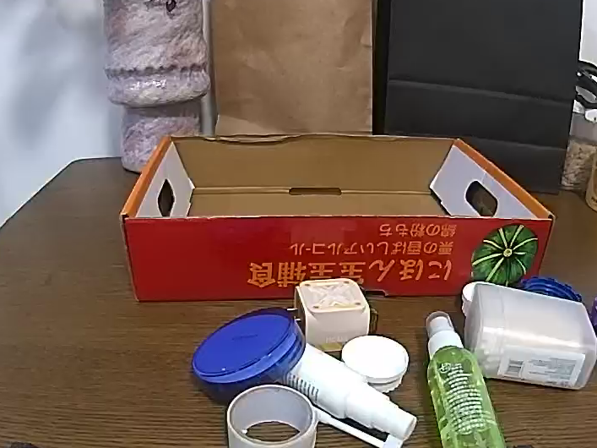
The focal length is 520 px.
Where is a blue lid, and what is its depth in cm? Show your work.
Location: (263, 340)
Edge pixels: (199, 378), (295, 321)
Size in pixels = √((295 - 199)² + (378 - 321)²) = 112 px
True size ≈ 6.2 cm
Depth = focal length · true size / size in pixels = 520 · 6.2 / 112 = 28.8 cm
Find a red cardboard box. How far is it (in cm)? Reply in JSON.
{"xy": [239, 217], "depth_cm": 34.5}
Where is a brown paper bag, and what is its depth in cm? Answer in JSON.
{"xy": [290, 30], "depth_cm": 57.8}
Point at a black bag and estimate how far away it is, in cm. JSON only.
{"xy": [478, 19], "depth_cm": 51.4}
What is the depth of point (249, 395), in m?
0.27
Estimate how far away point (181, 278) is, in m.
0.37
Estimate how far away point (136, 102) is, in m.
0.57
